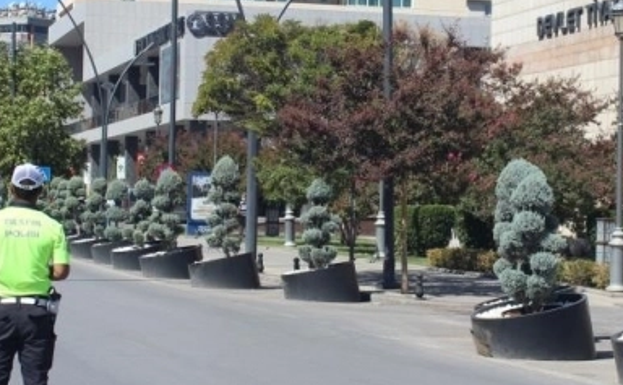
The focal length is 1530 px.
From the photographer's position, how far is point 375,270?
38.1 m

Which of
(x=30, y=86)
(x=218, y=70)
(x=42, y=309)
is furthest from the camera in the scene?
(x=30, y=86)

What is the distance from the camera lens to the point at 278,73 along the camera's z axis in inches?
1661

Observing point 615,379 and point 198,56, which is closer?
point 615,379

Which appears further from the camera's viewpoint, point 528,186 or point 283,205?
point 283,205

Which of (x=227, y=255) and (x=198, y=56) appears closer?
(x=227, y=255)

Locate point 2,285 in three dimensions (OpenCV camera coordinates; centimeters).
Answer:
(-193, 58, 968)

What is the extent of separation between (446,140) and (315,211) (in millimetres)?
2935

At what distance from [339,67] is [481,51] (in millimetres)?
4063

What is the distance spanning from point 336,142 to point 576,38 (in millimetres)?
24924

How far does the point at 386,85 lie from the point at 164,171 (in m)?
8.61

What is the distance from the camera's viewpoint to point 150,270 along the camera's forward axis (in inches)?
1369

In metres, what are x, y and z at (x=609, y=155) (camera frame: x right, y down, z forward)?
(7.39, -0.93, 37.64)

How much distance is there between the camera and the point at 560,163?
3687 centimetres

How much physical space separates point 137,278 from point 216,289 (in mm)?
3972

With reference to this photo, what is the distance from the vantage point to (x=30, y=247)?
31.8ft

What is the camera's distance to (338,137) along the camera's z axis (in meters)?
28.8

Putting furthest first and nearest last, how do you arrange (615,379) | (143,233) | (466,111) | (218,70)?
(218,70) > (143,233) > (466,111) > (615,379)

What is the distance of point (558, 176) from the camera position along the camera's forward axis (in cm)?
3671

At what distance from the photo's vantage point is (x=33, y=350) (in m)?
9.62

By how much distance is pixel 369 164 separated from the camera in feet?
94.6

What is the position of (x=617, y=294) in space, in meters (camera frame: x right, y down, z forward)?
(6.39, 2.14, 31.60)

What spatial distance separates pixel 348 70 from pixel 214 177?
388 cm
